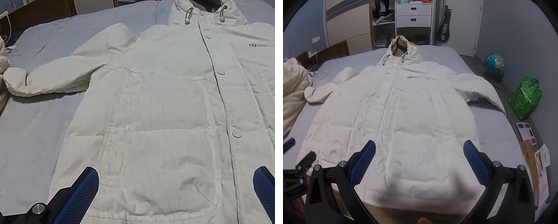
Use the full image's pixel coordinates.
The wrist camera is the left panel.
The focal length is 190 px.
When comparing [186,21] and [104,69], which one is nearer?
[104,69]

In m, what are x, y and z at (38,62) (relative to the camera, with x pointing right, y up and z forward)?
(-0.386, 0.183, 0.632)

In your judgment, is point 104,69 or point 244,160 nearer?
point 244,160

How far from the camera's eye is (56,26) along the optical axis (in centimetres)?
93.4

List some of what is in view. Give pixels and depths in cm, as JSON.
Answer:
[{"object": "grey bed", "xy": [23, 155], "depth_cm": 31.5}, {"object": "large white hooded padded coat", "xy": [192, 130], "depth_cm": 24.5}]

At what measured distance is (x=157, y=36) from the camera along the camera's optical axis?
17.91 inches

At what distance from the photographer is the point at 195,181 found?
0.642ft

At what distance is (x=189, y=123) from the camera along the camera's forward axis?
254 mm

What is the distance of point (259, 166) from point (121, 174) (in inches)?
6.67

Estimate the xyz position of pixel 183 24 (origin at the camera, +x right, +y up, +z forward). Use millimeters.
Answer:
(121, 248, 481)

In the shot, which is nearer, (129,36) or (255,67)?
(255,67)

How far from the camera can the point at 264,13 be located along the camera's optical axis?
24.60 inches

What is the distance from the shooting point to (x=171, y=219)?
0.17 m

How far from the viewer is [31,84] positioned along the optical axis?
1.467 ft

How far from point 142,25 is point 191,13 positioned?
0.726 ft

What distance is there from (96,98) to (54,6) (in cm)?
105.7

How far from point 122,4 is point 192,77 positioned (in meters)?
1.70

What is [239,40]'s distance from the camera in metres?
0.38
